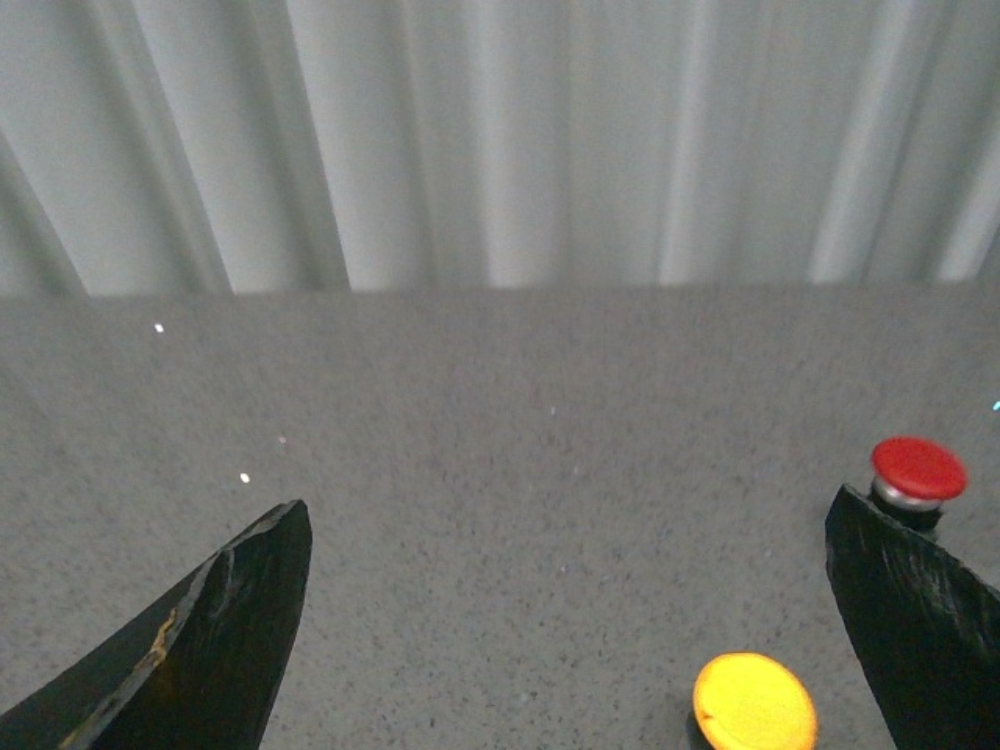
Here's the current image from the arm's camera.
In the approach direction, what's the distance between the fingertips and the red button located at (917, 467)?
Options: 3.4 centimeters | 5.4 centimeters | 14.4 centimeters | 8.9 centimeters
14.4 centimeters
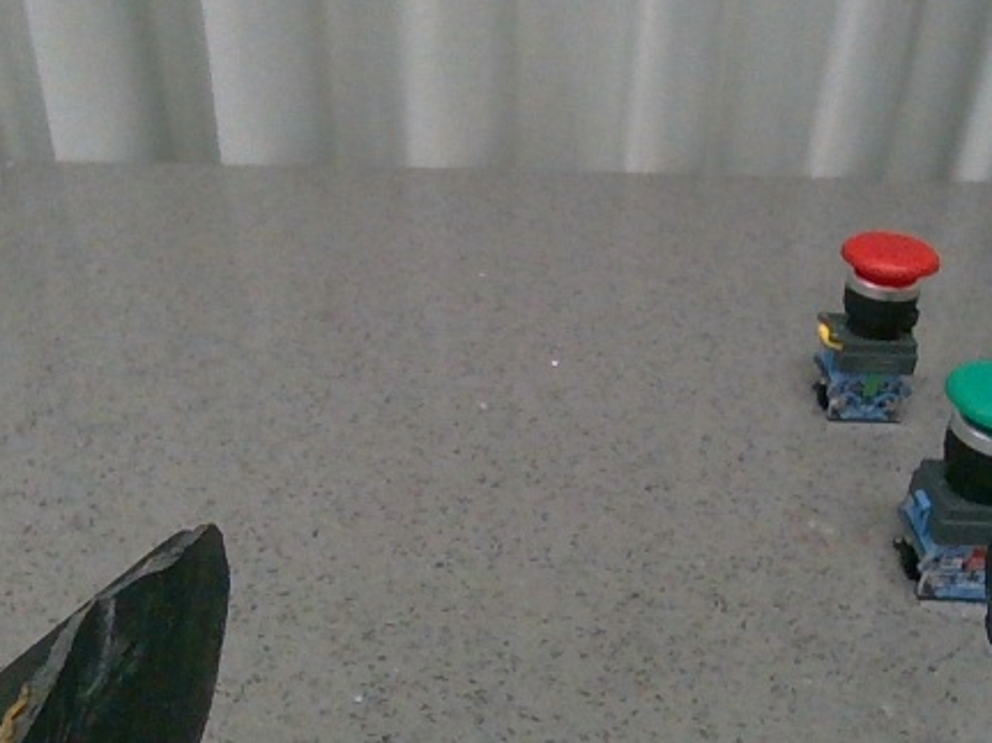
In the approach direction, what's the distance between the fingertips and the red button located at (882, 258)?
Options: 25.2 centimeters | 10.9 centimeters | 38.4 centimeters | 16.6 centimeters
25.2 centimeters
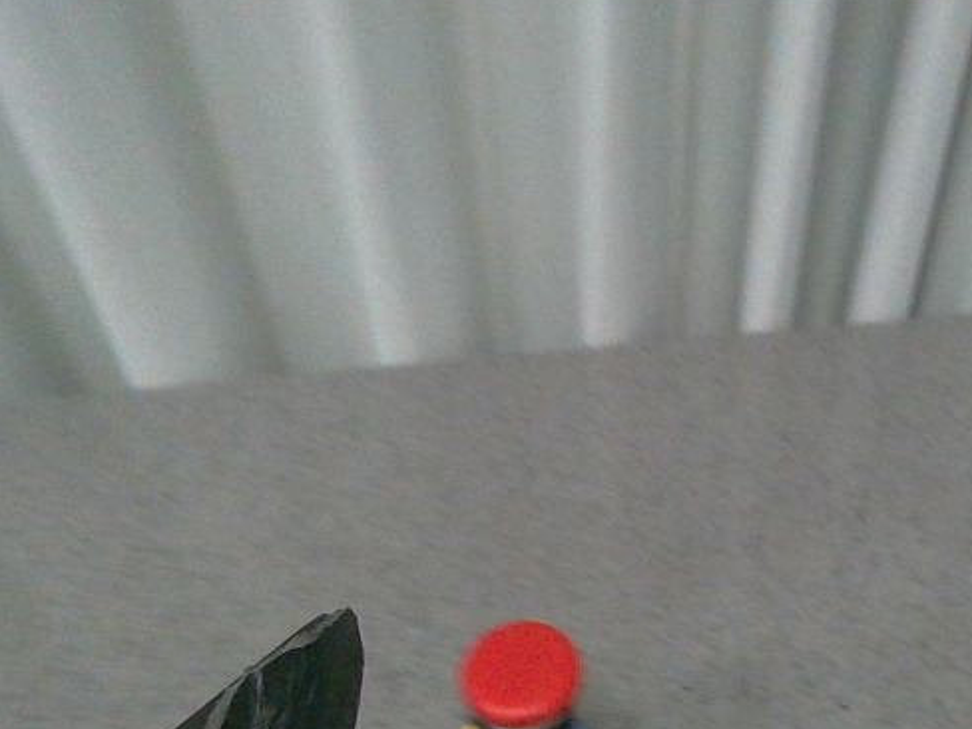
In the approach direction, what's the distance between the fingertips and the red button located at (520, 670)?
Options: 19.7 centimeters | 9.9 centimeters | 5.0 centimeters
9.9 centimeters
